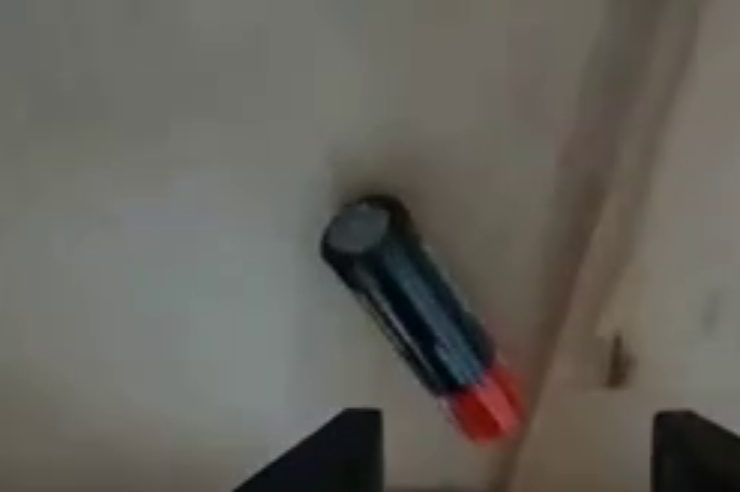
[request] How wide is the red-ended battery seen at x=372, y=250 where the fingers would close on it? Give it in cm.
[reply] 1.2
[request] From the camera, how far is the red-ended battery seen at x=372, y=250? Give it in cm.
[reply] 13.8
